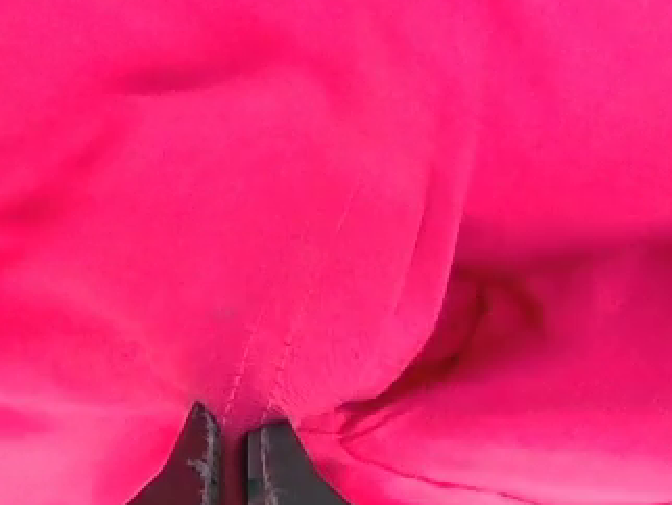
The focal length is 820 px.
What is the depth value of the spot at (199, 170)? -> 20.6 centimetres
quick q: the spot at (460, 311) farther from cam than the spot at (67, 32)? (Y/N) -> Y
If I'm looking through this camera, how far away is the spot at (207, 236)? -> 20.8 centimetres
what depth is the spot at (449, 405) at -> 22.4 centimetres
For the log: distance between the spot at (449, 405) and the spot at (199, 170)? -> 9.2 centimetres
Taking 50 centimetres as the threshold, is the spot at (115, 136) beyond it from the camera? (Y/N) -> N
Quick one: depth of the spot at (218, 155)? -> 20.6 centimetres
